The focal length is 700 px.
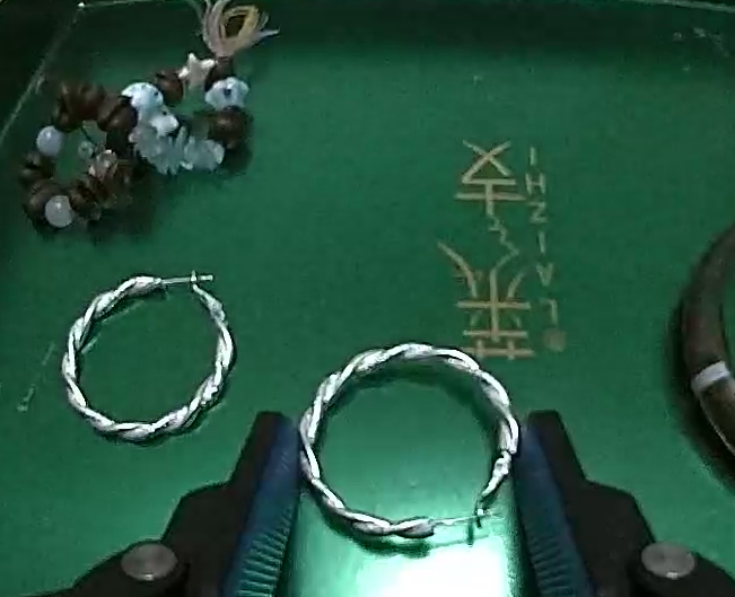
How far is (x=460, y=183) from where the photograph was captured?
167mm

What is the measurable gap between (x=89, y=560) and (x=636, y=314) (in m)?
0.124

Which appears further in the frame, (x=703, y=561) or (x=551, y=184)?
(x=551, y=184)

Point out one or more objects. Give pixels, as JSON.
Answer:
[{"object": "twisted silver hoop", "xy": [410, 441]}]

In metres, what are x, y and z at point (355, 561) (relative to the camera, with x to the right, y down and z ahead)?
(-0.003, 0.047, 0.119)

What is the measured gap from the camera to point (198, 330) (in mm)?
147

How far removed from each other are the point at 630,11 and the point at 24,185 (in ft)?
0.641

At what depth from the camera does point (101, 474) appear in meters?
0.129

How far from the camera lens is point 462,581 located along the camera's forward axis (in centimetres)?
11.6

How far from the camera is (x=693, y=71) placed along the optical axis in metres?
0.189

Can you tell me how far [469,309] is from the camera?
0.482 feet

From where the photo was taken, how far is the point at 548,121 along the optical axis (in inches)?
7.03

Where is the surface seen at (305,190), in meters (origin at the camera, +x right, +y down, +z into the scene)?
(-0.015, -0.026, 0.168)

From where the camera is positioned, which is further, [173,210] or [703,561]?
[173,210]

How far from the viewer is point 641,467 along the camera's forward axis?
0.125 metres

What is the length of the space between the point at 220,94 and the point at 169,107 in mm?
15

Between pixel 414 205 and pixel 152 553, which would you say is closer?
pixel 152 553

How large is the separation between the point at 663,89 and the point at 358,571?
156mm
